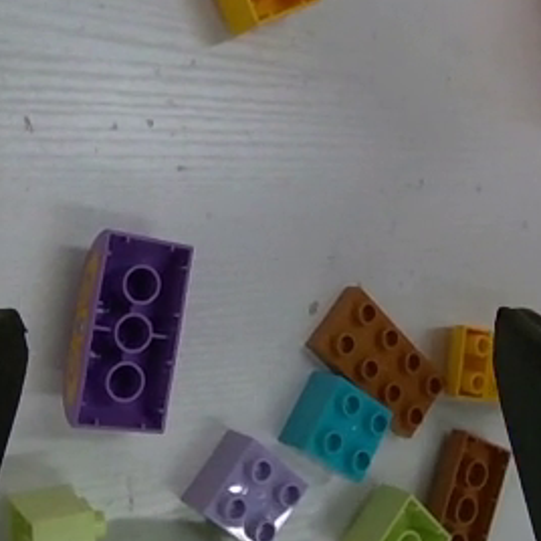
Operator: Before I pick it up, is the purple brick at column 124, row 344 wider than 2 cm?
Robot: yes
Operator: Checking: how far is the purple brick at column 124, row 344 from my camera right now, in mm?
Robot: Maybe 264 mm.
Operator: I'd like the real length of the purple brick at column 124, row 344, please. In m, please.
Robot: 0.063 m, roughly.
